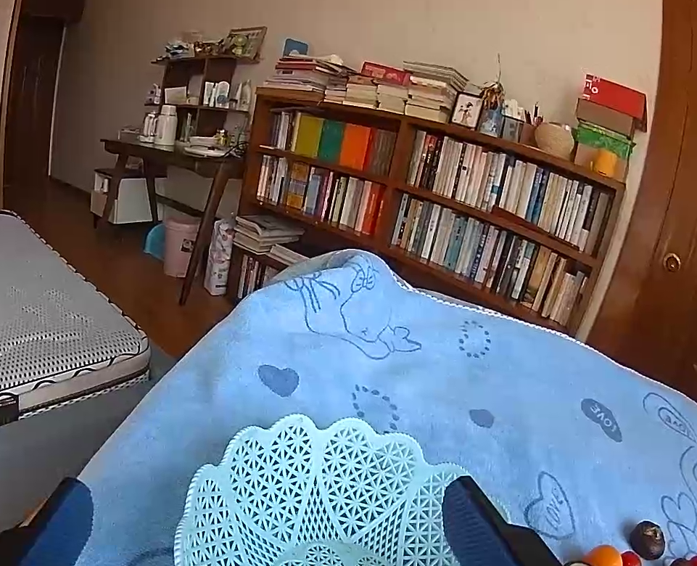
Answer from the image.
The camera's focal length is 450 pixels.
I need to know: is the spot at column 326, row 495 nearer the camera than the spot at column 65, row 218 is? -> Yes
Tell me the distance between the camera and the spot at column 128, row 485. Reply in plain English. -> 19.8 centimeters from the camera.
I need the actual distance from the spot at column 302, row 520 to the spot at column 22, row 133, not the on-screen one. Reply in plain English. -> It's about 565.6 centimeters.
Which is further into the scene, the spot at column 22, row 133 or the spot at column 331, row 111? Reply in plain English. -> I think the spot at column 22, row 133.
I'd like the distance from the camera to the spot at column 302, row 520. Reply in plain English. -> Approximately 23.8 centimeters.
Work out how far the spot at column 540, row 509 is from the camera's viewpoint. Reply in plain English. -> Looks like 32.0 centimeters.
